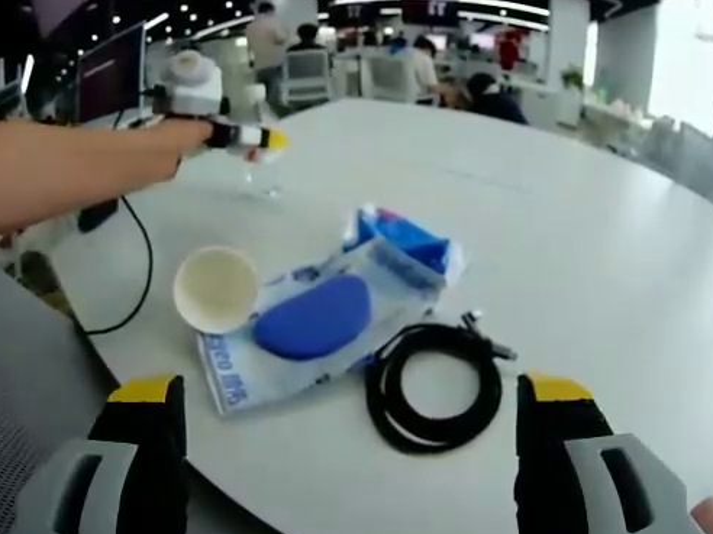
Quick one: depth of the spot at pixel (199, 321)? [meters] approximately 0.228 m
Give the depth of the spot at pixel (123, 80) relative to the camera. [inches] approximately 18.6 in
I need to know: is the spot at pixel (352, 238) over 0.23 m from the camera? yep
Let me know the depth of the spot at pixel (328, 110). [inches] approximately 38.2 in
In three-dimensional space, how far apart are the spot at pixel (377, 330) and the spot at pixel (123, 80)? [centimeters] approximately 79.1 cm
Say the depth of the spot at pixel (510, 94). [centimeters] approximately 219.0 cm
